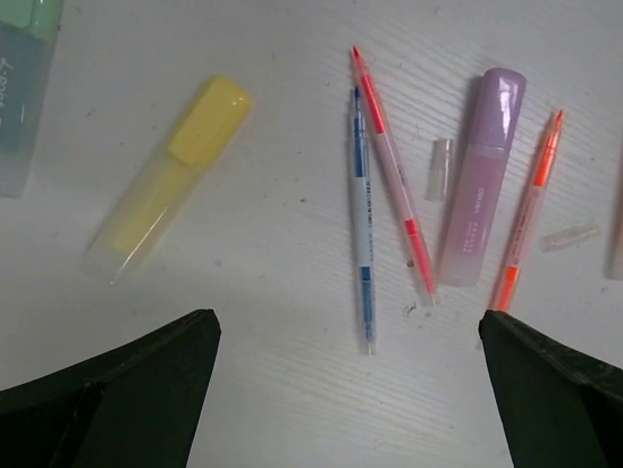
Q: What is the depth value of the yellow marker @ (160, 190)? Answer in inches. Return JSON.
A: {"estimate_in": 8.5}
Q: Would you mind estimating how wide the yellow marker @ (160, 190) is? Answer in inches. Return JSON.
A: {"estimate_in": 0.9}
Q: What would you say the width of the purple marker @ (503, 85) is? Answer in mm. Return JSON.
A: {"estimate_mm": 23}
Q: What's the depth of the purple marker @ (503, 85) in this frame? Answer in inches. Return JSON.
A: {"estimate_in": 9.0}
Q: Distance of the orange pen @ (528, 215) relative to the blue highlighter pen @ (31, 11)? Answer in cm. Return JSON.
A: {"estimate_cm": 26.3}
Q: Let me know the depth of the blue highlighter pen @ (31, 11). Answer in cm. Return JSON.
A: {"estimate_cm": 19.3}
